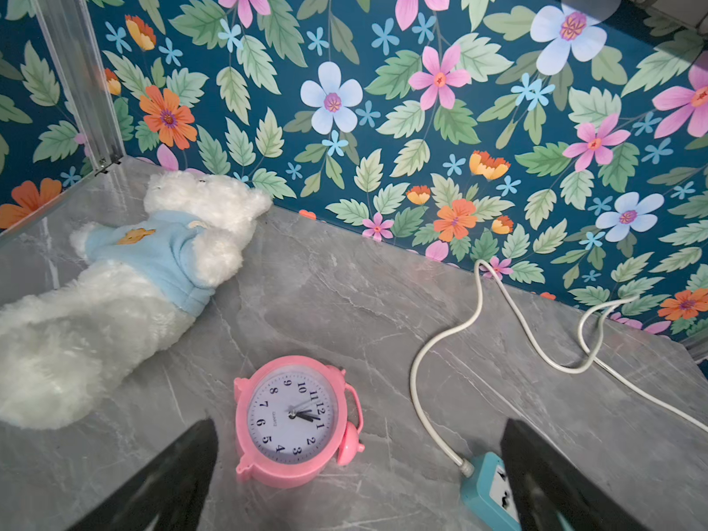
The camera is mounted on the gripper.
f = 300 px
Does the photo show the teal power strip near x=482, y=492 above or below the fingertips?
below
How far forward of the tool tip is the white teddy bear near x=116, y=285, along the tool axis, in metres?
roughly 0.159 m
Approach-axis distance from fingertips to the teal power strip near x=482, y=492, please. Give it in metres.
roughly 0.105 m
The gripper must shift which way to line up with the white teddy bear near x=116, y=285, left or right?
left
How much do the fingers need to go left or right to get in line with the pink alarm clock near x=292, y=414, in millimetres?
left by 68 mm
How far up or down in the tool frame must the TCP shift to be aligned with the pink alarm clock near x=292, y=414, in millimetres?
down by 154 mm
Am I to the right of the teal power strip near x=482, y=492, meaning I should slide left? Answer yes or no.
no
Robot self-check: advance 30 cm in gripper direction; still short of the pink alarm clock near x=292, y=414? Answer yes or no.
no
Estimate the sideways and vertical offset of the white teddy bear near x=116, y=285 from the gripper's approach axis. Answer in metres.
left by 0.214 m / down by 0.040 m
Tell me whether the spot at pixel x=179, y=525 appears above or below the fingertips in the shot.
below
